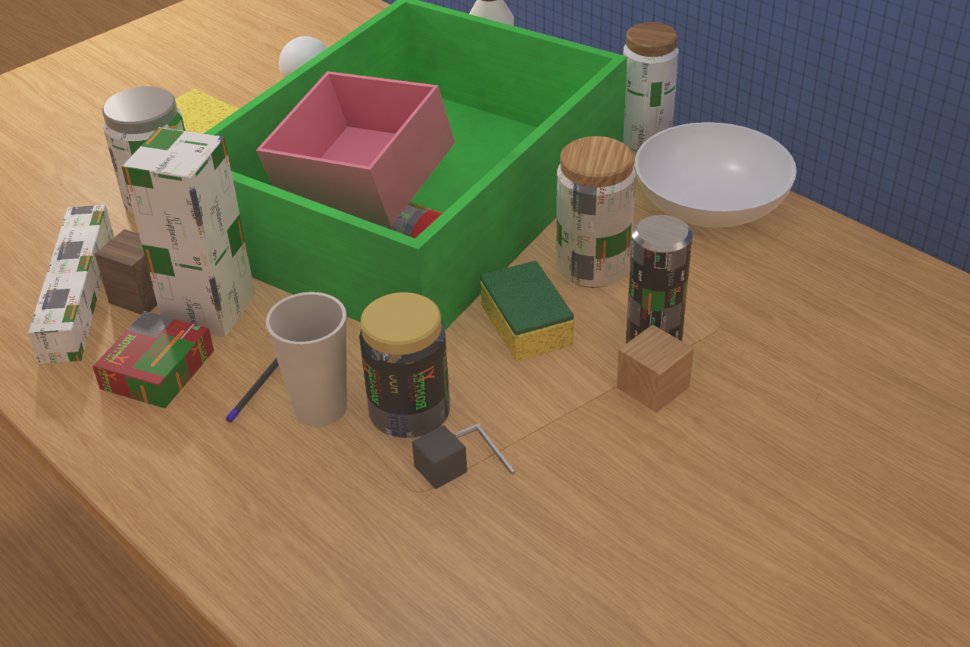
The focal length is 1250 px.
- Report the depth value at the can seen at (658, 276).
- The camera is 109.7 cm from the can seen at (658, 276).
- Depth check: is the spot at (107, 262) in front of the jar seen at (405, 364) from the camera's point of view? (Y/N)
- N
- Tell me the distance from the camera to the box seen at (190, 228).
- Roughly 112.7 cm from the viewpoint.
